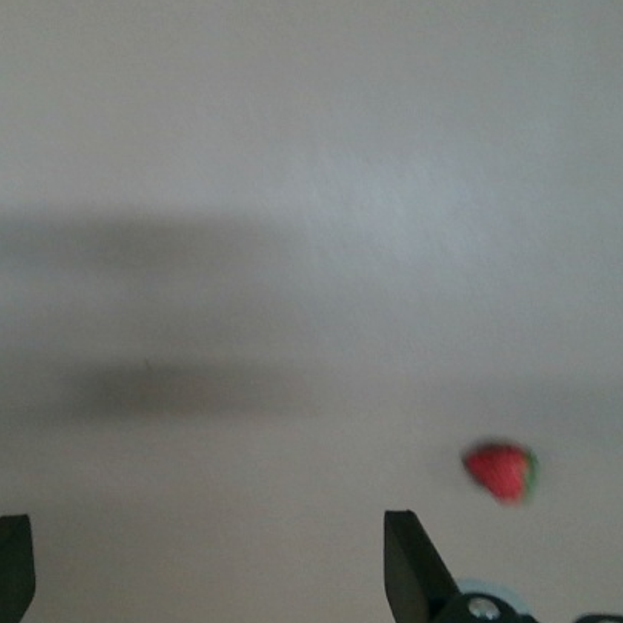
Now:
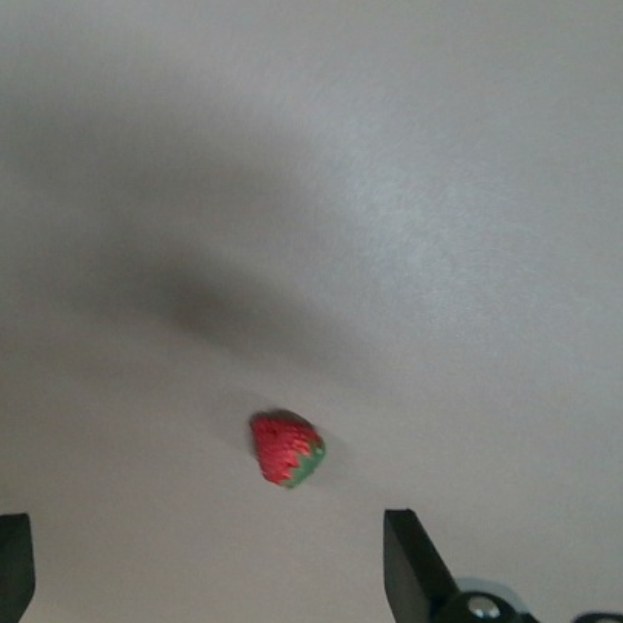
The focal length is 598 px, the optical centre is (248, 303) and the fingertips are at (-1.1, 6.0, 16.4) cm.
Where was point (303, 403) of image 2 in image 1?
[497, 427]
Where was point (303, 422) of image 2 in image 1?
[506, 443]
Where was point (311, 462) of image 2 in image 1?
[531, 474]
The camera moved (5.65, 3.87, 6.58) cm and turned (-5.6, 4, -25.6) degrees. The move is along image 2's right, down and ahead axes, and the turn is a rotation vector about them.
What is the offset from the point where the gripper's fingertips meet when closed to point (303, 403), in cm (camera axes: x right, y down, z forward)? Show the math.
Match in image 1: (497, 427)
Lens distortion: small
With the camera's turn undone = (497, 427) rotated by (5.6, -4, 25.6) degrees = (384, 448)
Disparity in x = 384 − 303 = 81 px
Pixels from centre = 384 − 248 = 136 px
Depth = (focal length × move right − pixels from centre × move ahead) / disparity = (598 × 5.65 − 136 × 6.58) / 81 = (3378.7 − 894.88) / 81 = 2483.82 / 81 = 30.7 cm
Right of the camera = (x − centre x) × depth / focal length = (303 − 248) × 30.7 / 598 = 2.8 cm
Down from the camera = (y − centre y) × depth / focal length = (403 − 303) × 30.7 / 598 = 5.1 cm
From the fingertips = (right, down, depth) − fingertips = (2.8, 5.1, 30.7) − (-1.1, 6.0, 16.4) = (3.9, -0.9, 14.3) cm
Between the fingers? no
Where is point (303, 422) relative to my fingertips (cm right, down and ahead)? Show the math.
Match in image 1: (506, 443)
Lens distortion: small
With the camera's turn undone = (506, 443) rotated by (5.6, -4, 25.6) degrees = (385, 465)
Disparity in x = 385 − 303 = 82 px
Pixels from centre = 385 − 248 = 137 px
Depth = (focal length × move right − pixels from centre × move ahead) / disparity = (598 × 5.65 − 137 × 6.58) / 82 = (3378.7 − 901.46) / 82 = 2477.24 / 82 = 30.2 cm
Right of the camera = (x − centre x) × depth / focal length = (303 − 248) × 30.2 / 598 = 2.8 cm
Down from the camera = (y − centre y) × depth / focal length = (422 − 303) × 30.2 / 598 = 6.0 cm
From the fingertips = (right, down, depth) − fingertips = (2.8, 6.0, 30.2) − (-1.1, 6.0, 16.4) = (3.9, 0.0, 13.8) cm
Between the fingers? no
